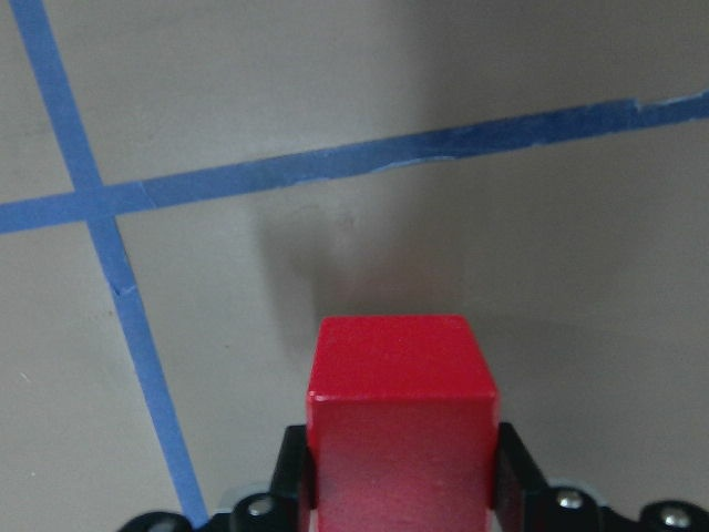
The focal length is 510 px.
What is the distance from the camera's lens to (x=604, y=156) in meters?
0.163

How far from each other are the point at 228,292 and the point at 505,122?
10.9 cm

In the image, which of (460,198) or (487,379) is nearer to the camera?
(487,379)

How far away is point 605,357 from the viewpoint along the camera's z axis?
7.30 inches

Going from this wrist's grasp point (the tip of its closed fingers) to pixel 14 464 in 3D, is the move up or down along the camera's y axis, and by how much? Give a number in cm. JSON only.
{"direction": "down", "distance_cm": 2.3}

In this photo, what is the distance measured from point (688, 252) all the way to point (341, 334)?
120mm

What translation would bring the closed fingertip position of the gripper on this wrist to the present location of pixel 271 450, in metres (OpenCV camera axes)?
(-0.046, 0.014, 0.042)

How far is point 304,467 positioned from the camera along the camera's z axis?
13.4cm

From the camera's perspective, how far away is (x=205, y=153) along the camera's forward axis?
0.547 feet

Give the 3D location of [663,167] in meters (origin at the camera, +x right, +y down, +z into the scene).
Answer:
(0.098, -0.032, 0.164)

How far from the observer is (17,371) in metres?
0.194

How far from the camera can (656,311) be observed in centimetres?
18.0

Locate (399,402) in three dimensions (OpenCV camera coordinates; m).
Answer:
(0.011, 0.035, 0.132)

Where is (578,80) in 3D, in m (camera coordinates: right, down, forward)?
(0.068, -0.057, 0.157)

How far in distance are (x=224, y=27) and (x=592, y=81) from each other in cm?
11.3

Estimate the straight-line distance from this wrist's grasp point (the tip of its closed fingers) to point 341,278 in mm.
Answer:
60

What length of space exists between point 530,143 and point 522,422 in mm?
104

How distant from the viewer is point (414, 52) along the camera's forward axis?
15.5 centimetres

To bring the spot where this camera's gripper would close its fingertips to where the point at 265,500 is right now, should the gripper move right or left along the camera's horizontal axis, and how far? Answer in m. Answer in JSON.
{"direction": "left", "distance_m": 0.033}

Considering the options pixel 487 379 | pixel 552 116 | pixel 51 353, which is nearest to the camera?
pixel 487 379

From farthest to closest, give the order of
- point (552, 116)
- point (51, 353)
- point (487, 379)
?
point (51, 353)
point (552, 116)
point (487, 379)

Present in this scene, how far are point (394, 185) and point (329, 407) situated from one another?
75mm

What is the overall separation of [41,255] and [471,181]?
0.150 meters

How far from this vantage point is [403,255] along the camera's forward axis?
0.176m

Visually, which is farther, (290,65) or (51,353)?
(51,353)

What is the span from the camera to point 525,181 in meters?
0.167
